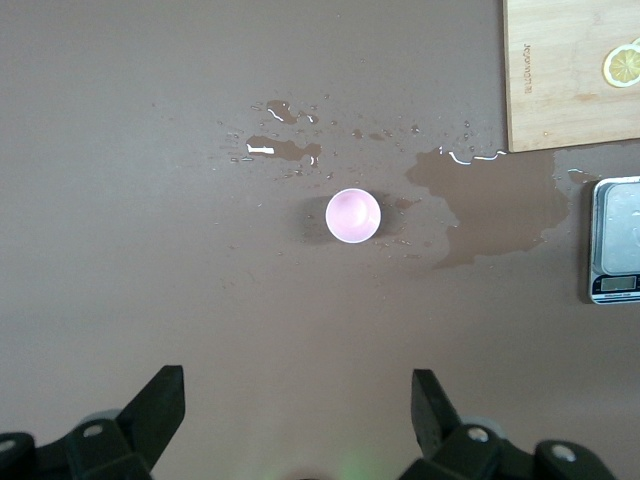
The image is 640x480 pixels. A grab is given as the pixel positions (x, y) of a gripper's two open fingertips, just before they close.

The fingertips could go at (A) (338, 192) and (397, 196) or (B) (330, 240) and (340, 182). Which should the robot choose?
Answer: B

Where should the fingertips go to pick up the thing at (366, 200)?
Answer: [[326, 229], [377, 197]]

